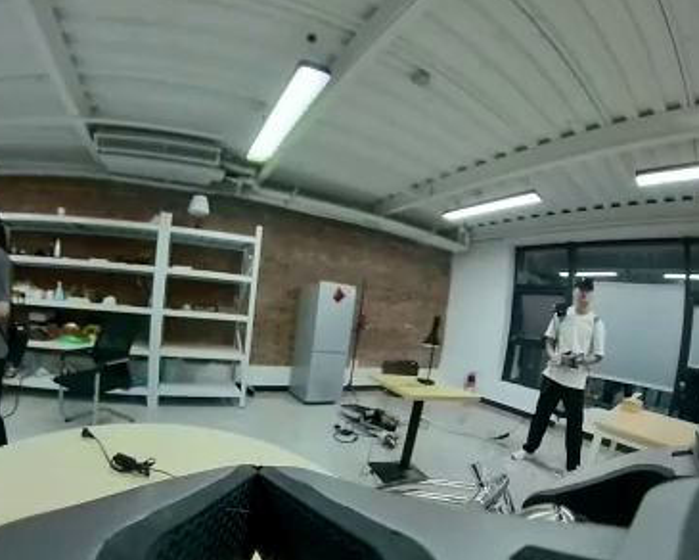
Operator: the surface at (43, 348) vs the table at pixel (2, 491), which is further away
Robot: the surface at (43, 348)
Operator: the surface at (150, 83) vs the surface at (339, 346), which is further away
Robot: the surface at (339, 346)
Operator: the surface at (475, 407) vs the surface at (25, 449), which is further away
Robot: the surface at (475, 407)
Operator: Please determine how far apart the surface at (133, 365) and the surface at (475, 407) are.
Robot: around 15.0 ft
